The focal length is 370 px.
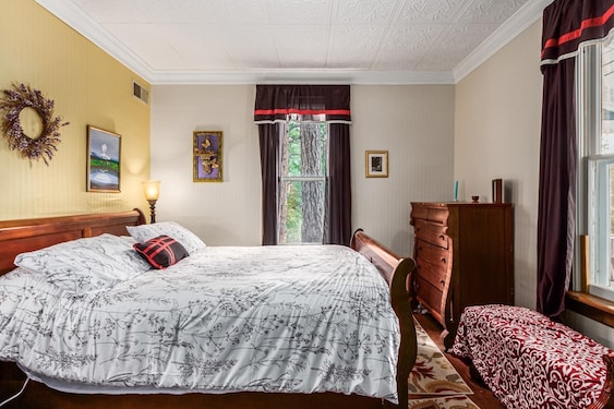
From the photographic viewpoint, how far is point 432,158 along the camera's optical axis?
4.43 metres

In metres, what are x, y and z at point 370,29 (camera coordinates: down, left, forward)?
(-1.53, -0.56, 3.20)

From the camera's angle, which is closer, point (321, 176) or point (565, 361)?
point (565, 361)

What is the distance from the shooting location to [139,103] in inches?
160

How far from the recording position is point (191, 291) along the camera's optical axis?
198 cm

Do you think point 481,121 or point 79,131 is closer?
point 79,131

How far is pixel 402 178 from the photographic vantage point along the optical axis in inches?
175

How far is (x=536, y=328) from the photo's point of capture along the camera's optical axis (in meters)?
2.20

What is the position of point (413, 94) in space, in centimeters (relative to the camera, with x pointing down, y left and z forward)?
(-133, -129, 441)

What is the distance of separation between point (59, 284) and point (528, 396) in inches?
99.4

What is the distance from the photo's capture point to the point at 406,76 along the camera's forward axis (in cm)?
434

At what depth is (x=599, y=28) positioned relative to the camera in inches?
83.3

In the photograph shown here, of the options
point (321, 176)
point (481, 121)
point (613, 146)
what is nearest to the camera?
point (613, 146)

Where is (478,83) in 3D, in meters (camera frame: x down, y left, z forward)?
(-1.27, -1.80, 3.83)

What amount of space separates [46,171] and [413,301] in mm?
3600

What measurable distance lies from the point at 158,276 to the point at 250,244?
2110mm

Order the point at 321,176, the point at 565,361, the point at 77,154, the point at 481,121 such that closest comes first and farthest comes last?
the point at 565,361 < the point at 77,154 < the point at 481,121 < the point at 321,176

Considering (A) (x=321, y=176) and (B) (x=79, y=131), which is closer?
(B) (x=79, y=131)

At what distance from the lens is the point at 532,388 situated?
1907mm

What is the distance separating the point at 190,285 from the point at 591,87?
2.78 m

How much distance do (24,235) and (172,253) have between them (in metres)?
0.90

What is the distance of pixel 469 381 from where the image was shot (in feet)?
8.47

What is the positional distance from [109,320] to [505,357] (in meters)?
2.19
